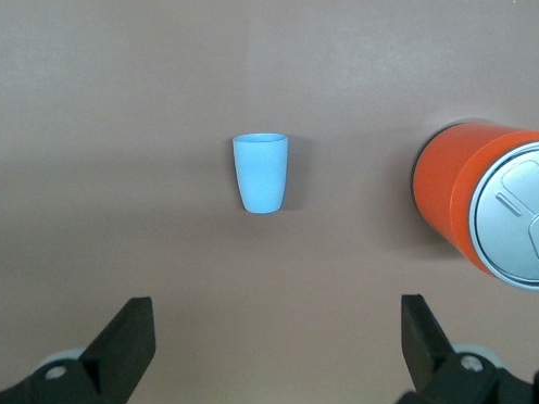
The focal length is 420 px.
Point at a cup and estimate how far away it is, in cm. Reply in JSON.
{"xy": [261, 174], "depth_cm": 57.5}
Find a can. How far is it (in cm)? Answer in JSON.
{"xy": [514, 201], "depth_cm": 44.9}
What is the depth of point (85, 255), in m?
0.662
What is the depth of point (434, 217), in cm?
56.8
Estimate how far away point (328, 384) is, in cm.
69.2
